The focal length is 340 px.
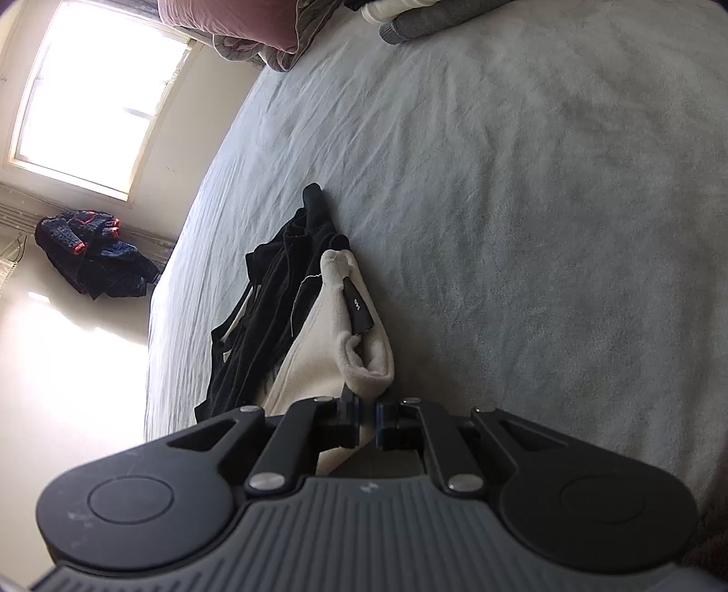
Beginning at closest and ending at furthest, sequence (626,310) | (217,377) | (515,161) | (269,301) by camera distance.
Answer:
(626,310) → (515,161) → (269,301) → (217,377)

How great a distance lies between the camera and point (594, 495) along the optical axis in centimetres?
4.5

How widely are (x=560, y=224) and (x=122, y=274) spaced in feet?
8.803

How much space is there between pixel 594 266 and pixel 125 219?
9.838ft

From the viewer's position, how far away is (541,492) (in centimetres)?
5.0

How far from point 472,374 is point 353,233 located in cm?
16.3

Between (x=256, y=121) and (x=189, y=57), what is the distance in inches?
66.89

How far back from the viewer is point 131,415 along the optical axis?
1670 millimetres

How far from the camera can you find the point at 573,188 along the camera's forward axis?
137 mm

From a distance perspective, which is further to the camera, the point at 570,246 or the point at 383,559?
the point at 570,246

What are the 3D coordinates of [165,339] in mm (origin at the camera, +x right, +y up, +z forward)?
(-736, -137, 1080)

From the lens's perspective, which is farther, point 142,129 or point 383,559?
point 142,129

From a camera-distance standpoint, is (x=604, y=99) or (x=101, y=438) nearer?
(x=604, y=99)

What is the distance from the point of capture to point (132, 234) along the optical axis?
2239mm

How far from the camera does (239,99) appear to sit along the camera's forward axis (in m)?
1.972

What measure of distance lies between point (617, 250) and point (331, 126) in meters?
0.364

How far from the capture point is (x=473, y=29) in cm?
22.3

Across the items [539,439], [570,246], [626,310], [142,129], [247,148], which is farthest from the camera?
[142,129]

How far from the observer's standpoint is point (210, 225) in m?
0.844

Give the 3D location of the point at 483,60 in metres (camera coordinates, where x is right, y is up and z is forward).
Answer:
(0.092, 0.191, 0.206)

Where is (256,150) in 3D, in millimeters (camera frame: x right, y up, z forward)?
(-239, 328, 656)

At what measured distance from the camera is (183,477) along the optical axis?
0.172 ft

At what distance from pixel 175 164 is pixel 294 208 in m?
2.373
